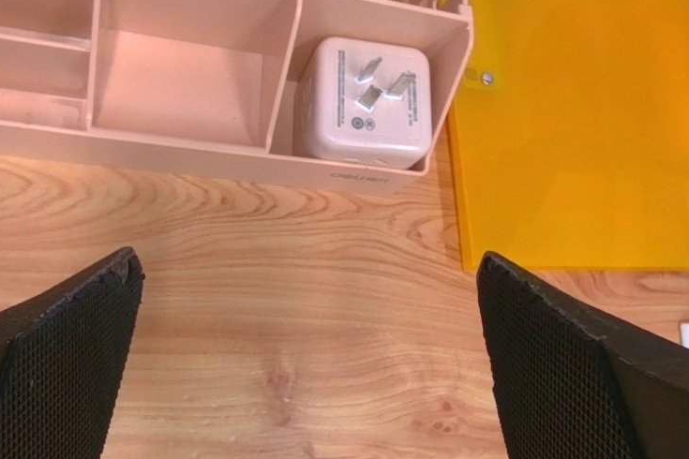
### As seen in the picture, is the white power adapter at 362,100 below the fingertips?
no

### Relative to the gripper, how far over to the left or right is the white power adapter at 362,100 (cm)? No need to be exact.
right by 2 cm

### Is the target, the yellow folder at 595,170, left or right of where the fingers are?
right

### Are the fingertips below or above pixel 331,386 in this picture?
above

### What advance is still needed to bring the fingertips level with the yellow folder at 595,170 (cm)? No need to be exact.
17 cm

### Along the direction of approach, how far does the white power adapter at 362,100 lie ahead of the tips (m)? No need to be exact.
0.13 m

